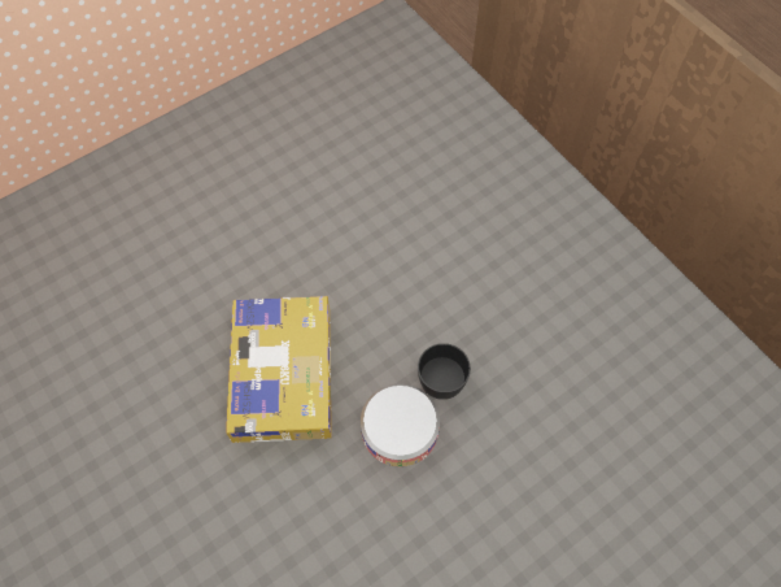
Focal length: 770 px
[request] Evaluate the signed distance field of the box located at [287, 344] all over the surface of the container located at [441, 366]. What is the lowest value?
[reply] 3.9 inches
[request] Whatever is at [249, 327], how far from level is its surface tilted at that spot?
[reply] 0 degrees
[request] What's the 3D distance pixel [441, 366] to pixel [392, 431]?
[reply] 4.3 inches
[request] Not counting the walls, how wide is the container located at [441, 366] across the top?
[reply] 2.2 inches
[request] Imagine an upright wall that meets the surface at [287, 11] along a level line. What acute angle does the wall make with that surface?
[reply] 0 degrees
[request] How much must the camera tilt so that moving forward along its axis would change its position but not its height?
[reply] 62 degrees
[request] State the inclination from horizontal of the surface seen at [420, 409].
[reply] 0 degrees
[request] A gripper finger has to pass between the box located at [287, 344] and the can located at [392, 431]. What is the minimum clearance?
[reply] 1.3 inches
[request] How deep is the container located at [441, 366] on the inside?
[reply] 1.2 inches
